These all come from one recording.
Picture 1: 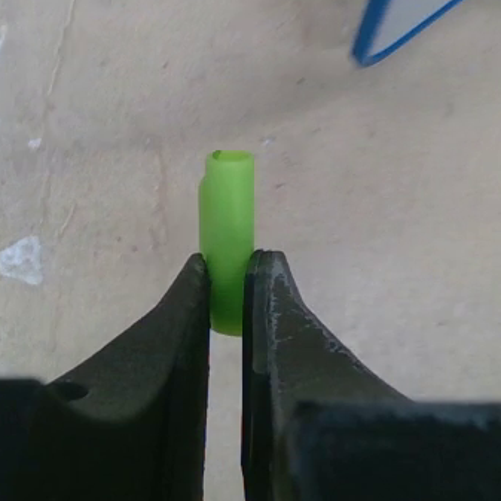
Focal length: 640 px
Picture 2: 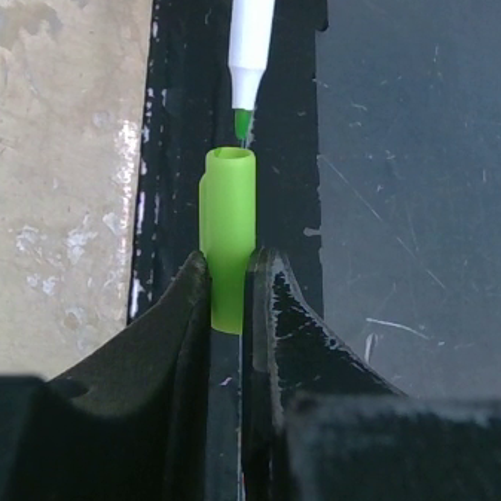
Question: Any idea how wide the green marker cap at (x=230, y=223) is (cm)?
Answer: 1.2 cm

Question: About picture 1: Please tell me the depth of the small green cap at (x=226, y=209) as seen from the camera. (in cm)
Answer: 13.9 cm

